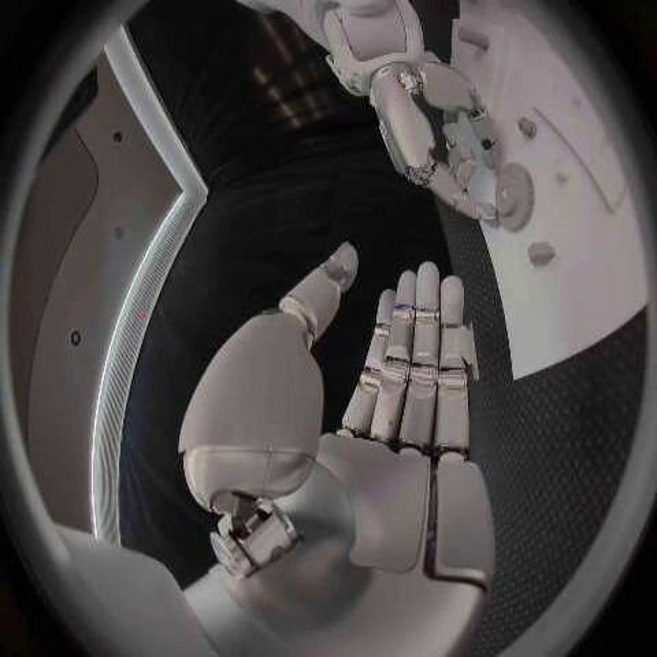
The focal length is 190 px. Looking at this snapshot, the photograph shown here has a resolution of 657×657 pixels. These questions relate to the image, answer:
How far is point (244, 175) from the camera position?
126.0 cm

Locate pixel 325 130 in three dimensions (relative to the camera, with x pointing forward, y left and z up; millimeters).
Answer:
(962, 46, 1043)

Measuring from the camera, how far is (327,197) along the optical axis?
900mm

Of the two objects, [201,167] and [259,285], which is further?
[201,167]

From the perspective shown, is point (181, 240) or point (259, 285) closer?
point (259, 285)

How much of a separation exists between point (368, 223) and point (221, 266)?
2.741ft

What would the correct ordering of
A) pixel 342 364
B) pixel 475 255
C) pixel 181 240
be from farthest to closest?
1. pixel 181 240
2. pixel 342 364
3. pixel 475 255

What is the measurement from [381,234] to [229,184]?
144.8 centimetres

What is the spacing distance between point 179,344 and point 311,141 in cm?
133.2

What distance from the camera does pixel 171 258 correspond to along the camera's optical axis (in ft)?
3.609

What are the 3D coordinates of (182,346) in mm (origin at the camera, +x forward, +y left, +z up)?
(843, 836, -84)

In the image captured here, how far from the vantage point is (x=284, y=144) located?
105.4 cm

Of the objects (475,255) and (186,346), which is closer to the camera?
(475,255)

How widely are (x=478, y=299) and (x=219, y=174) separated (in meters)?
1.894

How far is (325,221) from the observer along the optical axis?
0.850 m

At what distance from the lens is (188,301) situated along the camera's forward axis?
94.5 cm

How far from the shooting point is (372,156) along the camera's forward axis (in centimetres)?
92.8

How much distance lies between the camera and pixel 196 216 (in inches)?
50.49

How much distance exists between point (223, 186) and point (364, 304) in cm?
161.2

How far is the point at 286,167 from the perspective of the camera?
1116 millimetres

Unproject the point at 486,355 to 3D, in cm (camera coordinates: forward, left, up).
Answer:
(21.8, -22.9, -3.2)

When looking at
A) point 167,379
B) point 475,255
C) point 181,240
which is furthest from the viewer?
point 181,240

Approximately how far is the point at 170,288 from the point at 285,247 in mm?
1007
